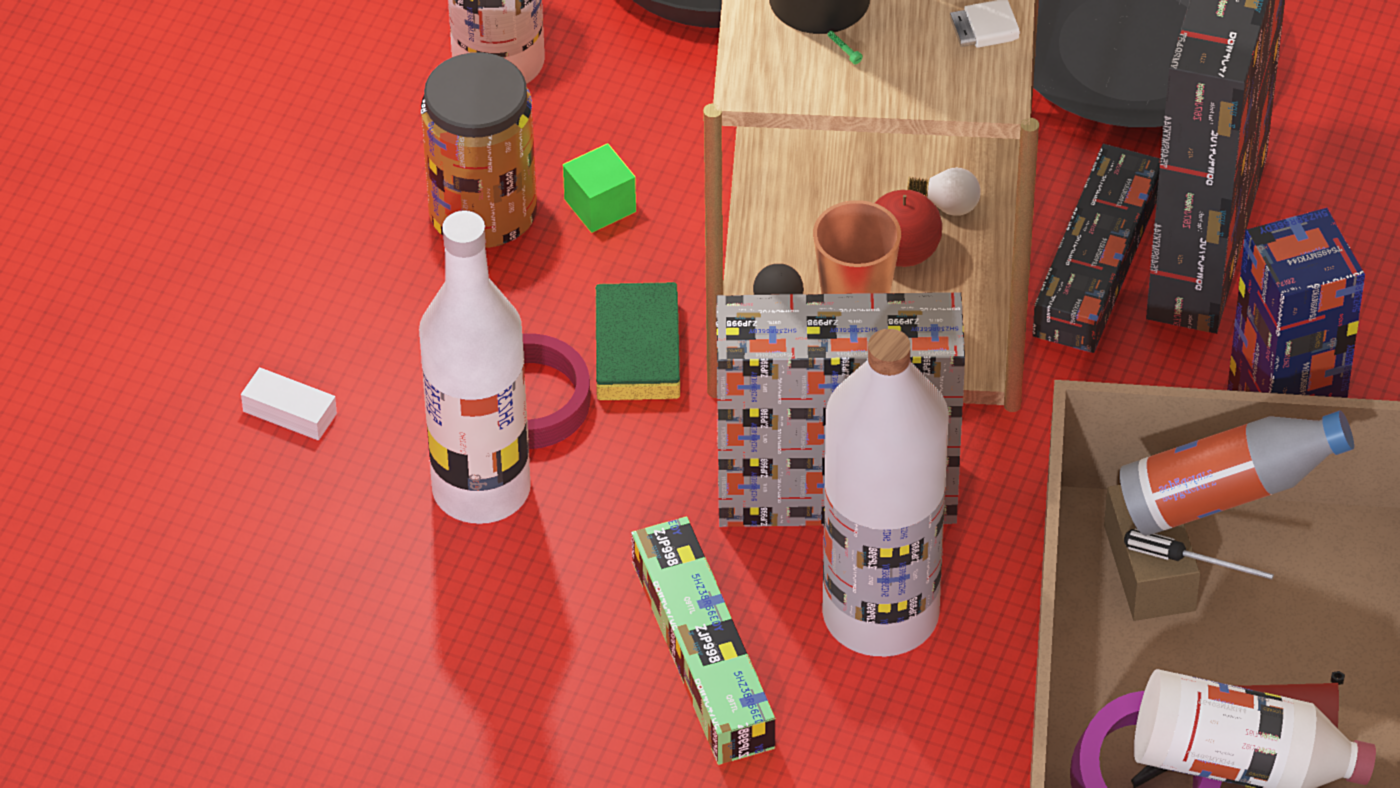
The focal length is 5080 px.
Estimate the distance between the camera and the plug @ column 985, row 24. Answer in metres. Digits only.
3.74
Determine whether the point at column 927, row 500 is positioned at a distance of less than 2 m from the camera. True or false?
False.
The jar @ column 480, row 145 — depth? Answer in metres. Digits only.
3.95
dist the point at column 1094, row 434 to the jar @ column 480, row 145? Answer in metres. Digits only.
0.53
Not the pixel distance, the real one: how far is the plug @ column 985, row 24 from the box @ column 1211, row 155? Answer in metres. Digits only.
0.22
